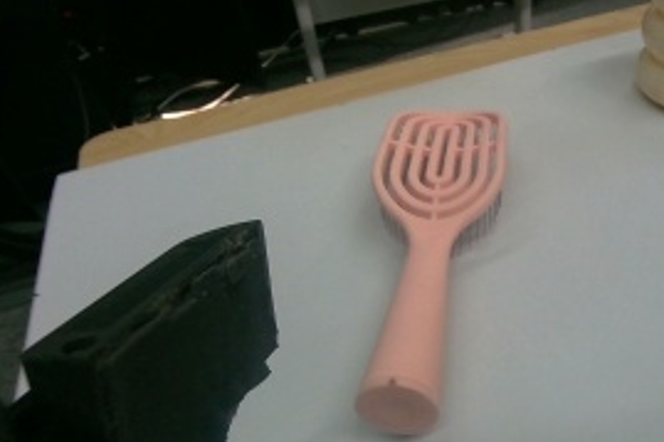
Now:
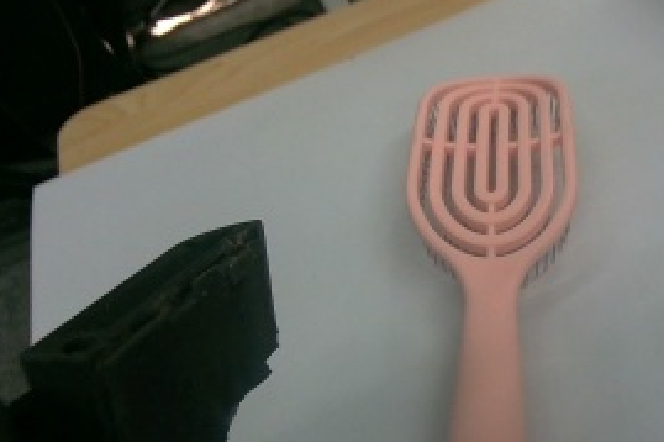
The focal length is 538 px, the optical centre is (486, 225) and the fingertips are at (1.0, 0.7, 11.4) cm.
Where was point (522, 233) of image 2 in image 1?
[459, 202]
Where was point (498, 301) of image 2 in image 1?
[435, 249]
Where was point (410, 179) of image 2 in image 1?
[377, 166]
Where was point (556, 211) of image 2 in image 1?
[487, 188]
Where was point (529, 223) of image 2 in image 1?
[465, 196]
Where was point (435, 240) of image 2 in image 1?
[392, 206]
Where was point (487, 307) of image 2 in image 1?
[426, 249]
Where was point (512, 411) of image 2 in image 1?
[432, 322]
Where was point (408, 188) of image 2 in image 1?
[374, 170]
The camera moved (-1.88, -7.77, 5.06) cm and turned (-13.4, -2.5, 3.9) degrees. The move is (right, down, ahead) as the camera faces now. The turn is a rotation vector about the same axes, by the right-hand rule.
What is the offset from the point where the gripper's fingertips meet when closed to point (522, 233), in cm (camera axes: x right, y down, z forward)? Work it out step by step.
Same point in image 1: (459, 202)
Lens distortion: small
Corrected for the turn = (459, 202) rotated by (13.4, 2.5, -3.9) degrees = (476, 74)
Shift in y = 74 − 233 = -159 px
Pixels from centre = 74 − 225 = -151 px
Depth = (focal length × move down − pixels from centre × move ahead) / shift = (538 × (-7.77) − (-151) × 5.06) / (-159) = (-4180.26 − (-764.06)) / (-159) = -3416.2 / (-159) = 21.5 cm
Right of the camera = (x − centre x) × depth / focal length = (522 − 486) × 21.5 / 538 = 1.4 cm
Down from the camera = (y − centre y) × depth / focal length = (233 − 225) × 21.5 / 538 = 0.3 cm
From the fingertips = (right, down, depth) − fingertips = (1.4, 0.3, 21.5) − (1.0, 0.7, 11.4) = (0.4, -0.4, 10.1) cm
Would the fingertips close on that exact spot? no
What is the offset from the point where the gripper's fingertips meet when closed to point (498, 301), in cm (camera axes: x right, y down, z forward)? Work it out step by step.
Same point in image 1: (435, 249)
Lens distortion: small
Corrected for the turn = (435, 249) rotated by (13.4, 2.5, -3.9) degrees = (455, 125)
Shift in y = 125 − 301 = -176 px
Pixels from centre = 125 − 225 = -100 px
Depth = (focal length × move down − pixels from centre × move ahead) / shift = (538 × (-7.77) − (-100) × 5.06) / (-176) = (-4180.26 − (-506)) / (-176) = -3674.26 / (-176) = 20.9 cm
Right of the camera = (x − centre x) × depth / focal length = (498 − 486) × 20.9 / 538 = 0.5 cm
Down from the camera = (y − centre y) × depth / focal length = (301 − 225) × 20.9 / 538 = 3.0 cm
From the fingertips = (right, down, depth) − fingertips = (0.5, 3.0, 20.9) − (1.0, 0.7, 11.4) = (-0.5, 2.3, 9.5) cm
Would the fingertips close on that exact spot? no
